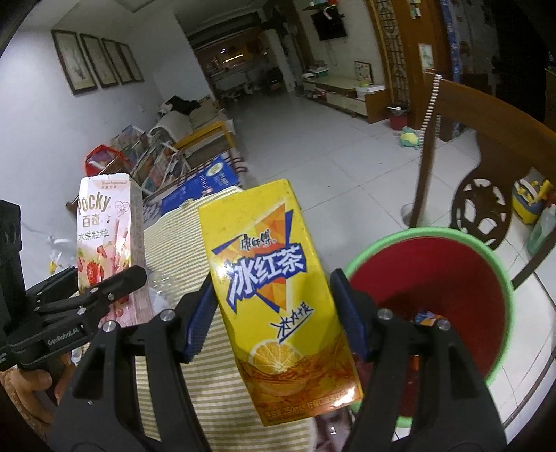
Prompt: How far do you reckon the spot at x=221, y=396 is from the spot at x=231, y=55?
A) 8.96 meters B) 6.10 meters
Response: B

Prompt: What distance is the spot at x=314, y=296 from the camera at?
A) 0.03 meters B) 0.04 meters C) 0.06 meters D) 0.10 meters
Response: D

Prompt: Where along the depth axis is the spot at x=199, y=279, counting from the camera?
A) 0.85 meters B) 0.37 meters C) 0.56 meters
Response: B

Prompt: What's the range from the camera to the spot at x=231, y=55?
A) 4.25 meters B) 2.10 meters
Response: A

